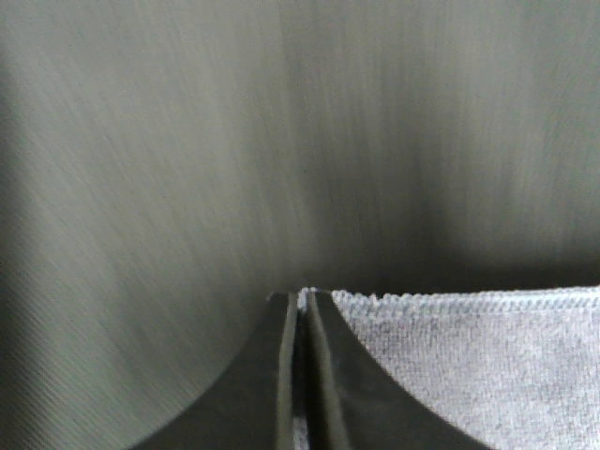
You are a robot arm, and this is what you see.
Q1. How far back is the spot at pixel (480, 370) relative to the spot at pixel (279, 419), as seen by the camera in centimetres?
A1. approximately 6.1 cm

Q2. The spot at pixel (397, 371) is how far from the camera in centimetres?
A2. approximately 12.9 cm

Q3. what is distance of the spot at pixel (431, 379) to the camera
(Unit: centimetres)
A3. approximately 12.8 cm

Q4. Quick one: the spot at pixel (279, 333) or the spot at pixel (595, 331), which is farther out from the camera?
A4. the spot at pixel (595, 331)

Q5. Would the spot at pixel (556, 318) be more than 7 cm from the camera in this shot? (yes/no)
A5. yes

Q6. How far would I have to move to get from the spot at pixel (279, 419) to the spot at pixel (595, 331) in a straight line in centimetres?
A6. approximately 10.5 cm

